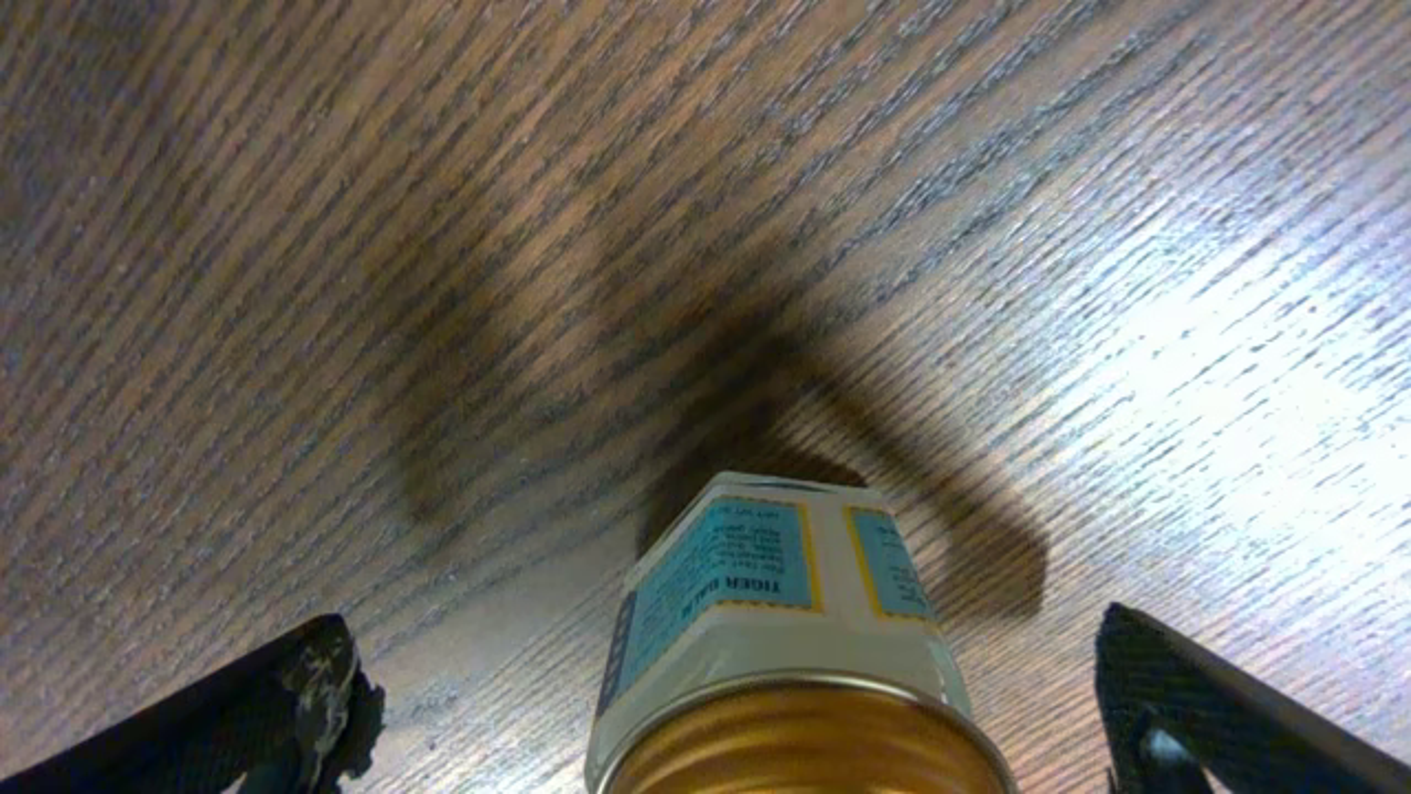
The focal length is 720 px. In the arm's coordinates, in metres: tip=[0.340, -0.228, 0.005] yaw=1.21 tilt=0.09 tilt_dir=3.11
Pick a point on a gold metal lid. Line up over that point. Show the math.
Gold metal lid: pixel (796, 735)
Spot straight below the gripper: (701, 594)
Error right in the image ≈ 0.010 m
Error up in the image ≈ 0.020 m (as if seen from straight overhead; perspective puts the point's pixel below the landing spot)
Image right, in the arm's axes = (cos(yaw), sin(yaw)) = (cos(1.21), sin(1.21)) = (0.353, 0.936)
Image up, in the arm's axes = (-sin(yaw), cos(yaw)) = (-0.936, 0.353)
Move = error right · image right + error up · image up = 0.010 · (0.353, 0.936) + 0.020 · (-0.936, 0.353) = (-0.015, 0.016) m
New position = tip + move = (0.340, -0.228) + (-0.015, 0.016) = (0.325, -0.212) m
Distance to move = √((-0.015)² + 0.016²) = 0.022 m
Lined up already (within 0.02 m)? 0.022 ≥ 0.02, so no
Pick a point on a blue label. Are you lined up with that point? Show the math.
Blue label: pixel (889, 572)
Spot straight below the gripper: (701, 594)
Error right in the image ≈ 0.021 m
Error up in the image ≈ 0.020 m
Image right, in the arm's axes = (cos(yaw), sin(yaw)) = (cos(1.21), sin(1.21)) = (0.353, 0.936)
Image up, in the arm's axes = (-sin(yaw), cos(yaw)) = (-0.936, 0.353)
Move = error right · image right + error up · image up = 0.021 · (0.353, 0.936) + 0.020 · (-0.936, 0.353) = (-0.011, 0.027) m
New position = tip + move = (0.340, -0.228) + (-0.011, 0.027) = (0.329, -0.201) m
Distance to move = √((-0.011)² + 0.027²) = 0.029 m
Lined up (within 0.02 m)? 0.029 ≥ 0.02, so no
